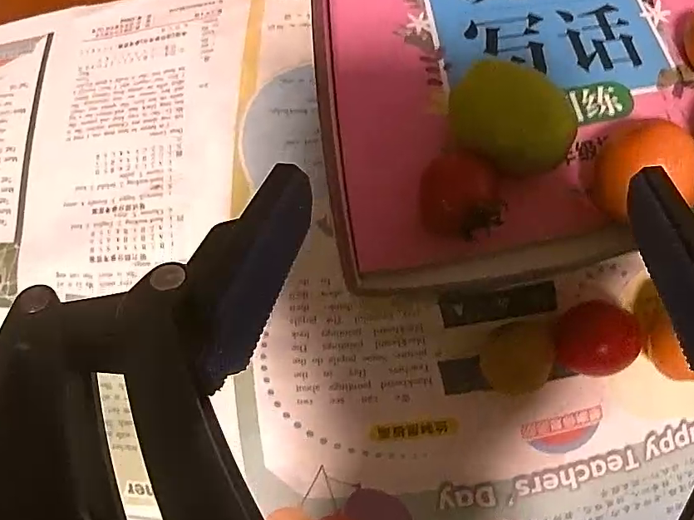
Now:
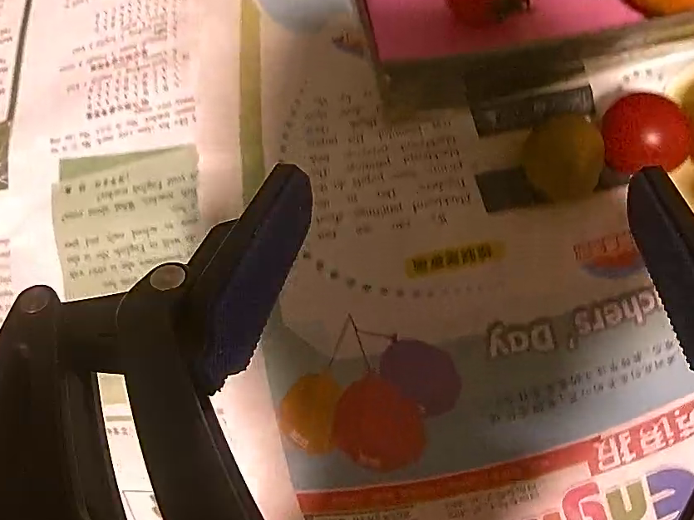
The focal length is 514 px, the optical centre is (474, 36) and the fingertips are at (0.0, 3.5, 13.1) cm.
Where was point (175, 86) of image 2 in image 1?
[171, 246]
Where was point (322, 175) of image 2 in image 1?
[302, 350]
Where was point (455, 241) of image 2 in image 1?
[416, 416]
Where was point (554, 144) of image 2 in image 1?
[509, 347]
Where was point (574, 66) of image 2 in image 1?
[538, 269]
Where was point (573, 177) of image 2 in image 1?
[524, 375]
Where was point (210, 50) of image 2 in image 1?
[203, 215]
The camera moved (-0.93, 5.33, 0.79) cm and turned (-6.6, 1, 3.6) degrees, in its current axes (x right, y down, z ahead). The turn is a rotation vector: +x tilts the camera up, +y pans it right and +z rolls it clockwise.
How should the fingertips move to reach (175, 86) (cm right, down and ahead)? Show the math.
Match in image 1: (171, 246)
Lens distortion: too large to triangulate
Estimated depth ≈ 16.5 cm
Right of the camera ≈ -11.0 cm
Down from the camera ≈ 1.9 cm
Offset = (right, down, depth) − fingertips = (-11.0, 1.9, 16.5) − (0.0, 3.5, 13.1) = (-11.0, -1.6, 3.4) cm
Would closing now pinch that exact spot? no
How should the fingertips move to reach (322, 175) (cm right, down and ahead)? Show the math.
Match in image 1: (302, 350)
Lens distortion: too large to triangulate
Estimated depth ≈ 15.5 cm
Right of the camera ≈ -4.9 cm
Down from the camera ≈ 4.5 cm
Offset = (right, down, depth) − fingertips = (-4.9, 4.5, 15.5) − (0.0, 3.5, 13.1) = (-4.9, 1.0, 2.4) cm
Would closing now pinch that exact spot? no
